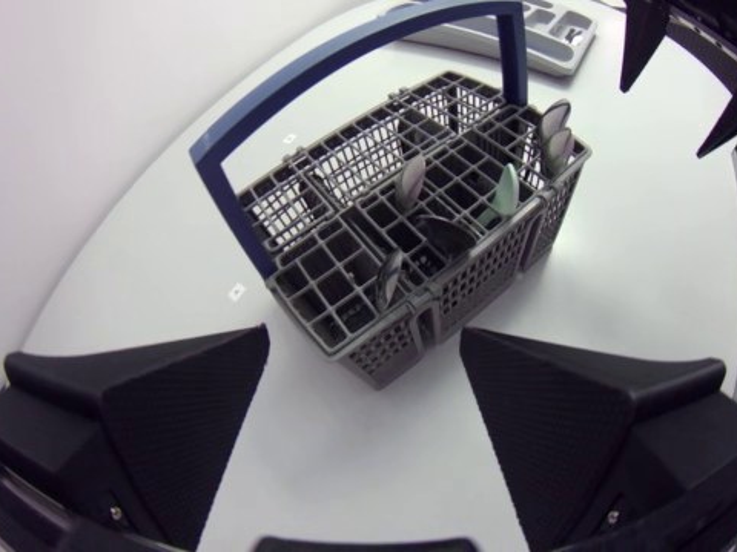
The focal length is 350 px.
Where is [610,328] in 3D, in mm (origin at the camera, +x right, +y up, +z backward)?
(207, -49, -245)

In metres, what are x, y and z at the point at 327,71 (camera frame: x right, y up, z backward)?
(-0.017, 0.086, -0.128)

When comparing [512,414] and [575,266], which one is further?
[575,266]

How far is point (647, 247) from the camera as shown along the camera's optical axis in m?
0.266

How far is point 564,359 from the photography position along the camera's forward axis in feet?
0.223

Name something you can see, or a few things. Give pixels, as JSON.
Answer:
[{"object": "drawer organizer", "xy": [561, 36]}]

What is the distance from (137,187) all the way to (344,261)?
0.516m

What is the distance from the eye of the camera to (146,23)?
380 millimetres

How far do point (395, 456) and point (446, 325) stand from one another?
109 mm

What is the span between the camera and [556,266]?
283mm

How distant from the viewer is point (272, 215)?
21.6cm

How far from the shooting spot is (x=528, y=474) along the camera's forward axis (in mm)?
73

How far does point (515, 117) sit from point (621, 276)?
0.181 meters

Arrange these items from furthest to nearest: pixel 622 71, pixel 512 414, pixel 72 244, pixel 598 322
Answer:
pixel 72 244, pixel 598 322, pixel 622 71, pixel 512 414

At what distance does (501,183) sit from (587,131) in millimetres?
293

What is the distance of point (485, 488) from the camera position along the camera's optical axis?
0.705ft

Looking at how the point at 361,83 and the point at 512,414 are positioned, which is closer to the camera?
the point at 512,414

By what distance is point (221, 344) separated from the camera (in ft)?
0.274
